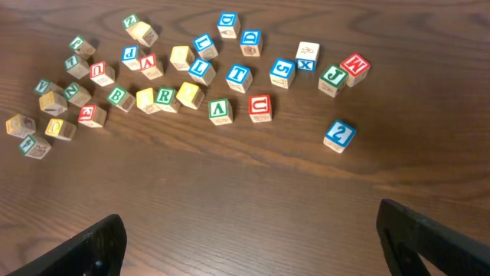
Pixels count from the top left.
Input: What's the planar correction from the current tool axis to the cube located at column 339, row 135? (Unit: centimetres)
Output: 12.5 to the right, 6.2 down
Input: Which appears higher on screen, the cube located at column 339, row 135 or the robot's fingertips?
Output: the cube located at column 339, row 135
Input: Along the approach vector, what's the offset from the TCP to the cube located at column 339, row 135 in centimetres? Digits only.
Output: 22.5
